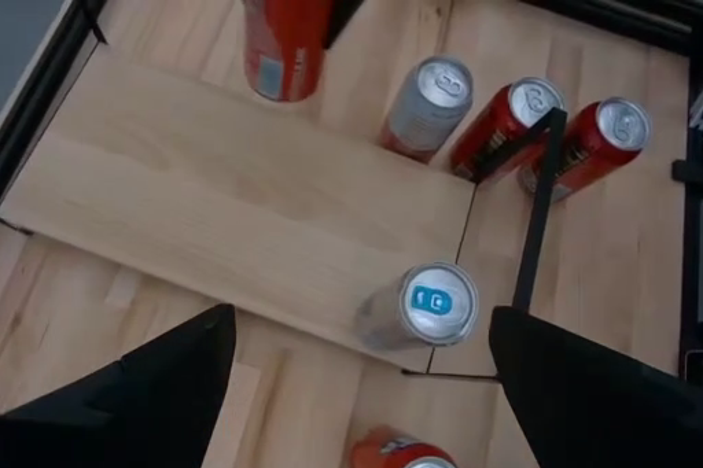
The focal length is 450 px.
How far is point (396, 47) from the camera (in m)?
0.54
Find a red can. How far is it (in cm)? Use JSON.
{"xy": [398, 465], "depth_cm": 30.0}
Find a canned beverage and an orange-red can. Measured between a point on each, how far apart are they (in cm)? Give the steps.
Canned beverage: pixel (435, 95), depth ≈ 38.7 cm
Orange-red can: pixel (521, 103), depth ≈ 39.1 cm
Difference across the image ≈ 7.7 cm
Depth difference = 39.1 − 38.7 = 0.4 cm
Straight-line distance = √(difference across the image² + depth difference²) = √(7.7² + 0.4²) = 7.7 cm
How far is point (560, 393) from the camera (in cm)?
8.0
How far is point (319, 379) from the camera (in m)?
0.42
